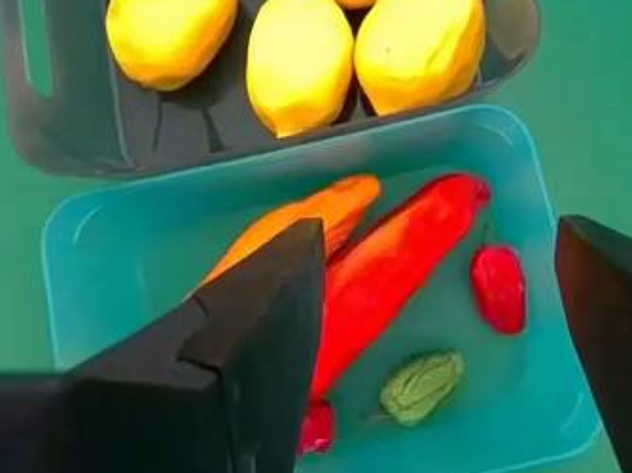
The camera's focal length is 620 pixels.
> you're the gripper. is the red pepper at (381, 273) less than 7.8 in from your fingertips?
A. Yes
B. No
A. Yes
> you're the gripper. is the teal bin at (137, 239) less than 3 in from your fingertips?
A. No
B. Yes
A. No
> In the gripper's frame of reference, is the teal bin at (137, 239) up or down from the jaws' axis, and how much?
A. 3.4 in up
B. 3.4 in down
B. 3.4 in down
